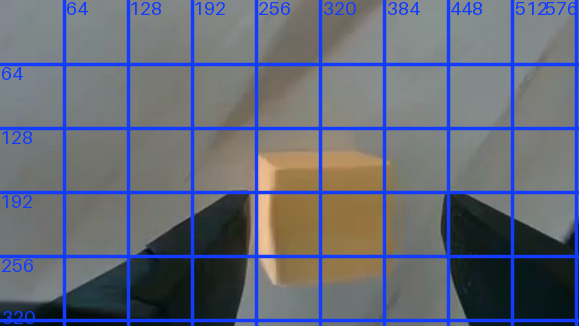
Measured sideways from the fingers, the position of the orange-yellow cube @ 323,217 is 7 mm to the left.
